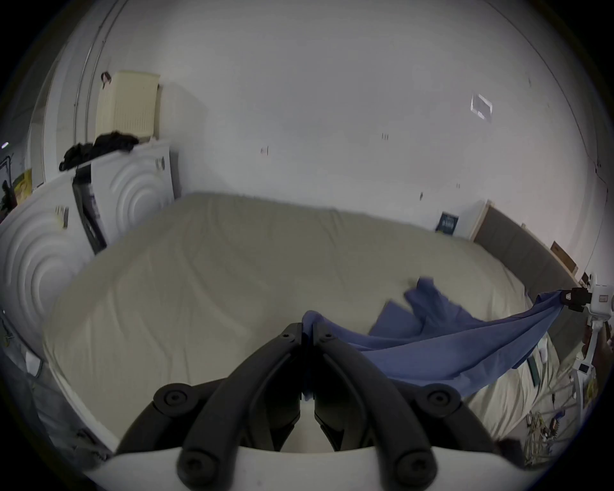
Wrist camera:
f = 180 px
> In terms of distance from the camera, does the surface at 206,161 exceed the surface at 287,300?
yes
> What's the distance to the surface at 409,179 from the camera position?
93.6 cm
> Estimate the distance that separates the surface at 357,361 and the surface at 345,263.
50.9 cm
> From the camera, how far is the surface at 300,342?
8.7 cm
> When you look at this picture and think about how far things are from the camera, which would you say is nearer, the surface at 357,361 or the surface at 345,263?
the surface at 357,361
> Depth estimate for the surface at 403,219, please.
107.5 cm
